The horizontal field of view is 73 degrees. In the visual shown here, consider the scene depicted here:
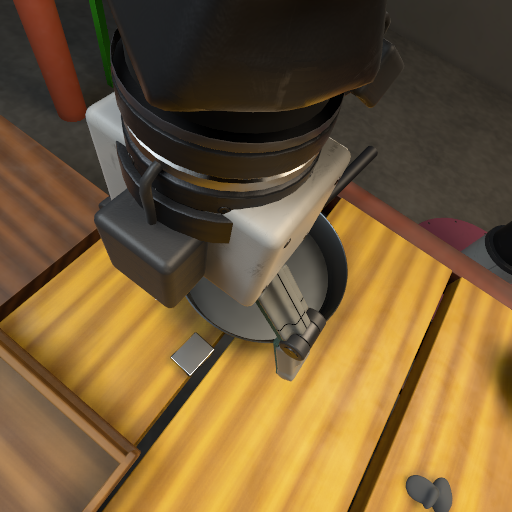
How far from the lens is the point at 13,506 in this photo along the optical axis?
33.0 centimetres

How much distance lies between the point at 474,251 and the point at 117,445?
1.07 metres

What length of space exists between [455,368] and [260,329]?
287 mm

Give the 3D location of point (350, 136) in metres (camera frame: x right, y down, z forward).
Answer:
(0.482, -0.610, 1.771)

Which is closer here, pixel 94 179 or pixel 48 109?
pixel 94 179

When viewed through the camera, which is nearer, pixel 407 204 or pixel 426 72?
pixel 407 204

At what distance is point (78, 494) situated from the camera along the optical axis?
0.34 meters

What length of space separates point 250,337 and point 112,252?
1.171 ft

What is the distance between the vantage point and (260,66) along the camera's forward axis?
2.47 inches

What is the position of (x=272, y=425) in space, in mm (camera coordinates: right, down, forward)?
(20, 204, 418)

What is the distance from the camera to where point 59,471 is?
0.35 metres

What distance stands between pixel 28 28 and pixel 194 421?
1398 millimetres

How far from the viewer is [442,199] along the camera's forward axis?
167.7 centimetres

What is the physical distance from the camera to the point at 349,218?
1.930 feet

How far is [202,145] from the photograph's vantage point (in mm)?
80

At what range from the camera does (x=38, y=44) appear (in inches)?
47.35

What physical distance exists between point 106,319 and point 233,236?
39.1 cm

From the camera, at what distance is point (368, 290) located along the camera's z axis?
0.53 metres

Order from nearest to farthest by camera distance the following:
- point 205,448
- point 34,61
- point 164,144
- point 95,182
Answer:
point 164,144, point 205,448, point 95,182, point 34,61

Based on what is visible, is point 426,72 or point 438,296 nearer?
point 438,296

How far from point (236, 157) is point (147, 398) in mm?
397

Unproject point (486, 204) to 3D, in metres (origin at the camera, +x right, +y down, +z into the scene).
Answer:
(1.139, -0.255, 1.715)

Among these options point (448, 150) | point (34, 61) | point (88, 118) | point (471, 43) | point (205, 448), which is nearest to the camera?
point (88, 118)
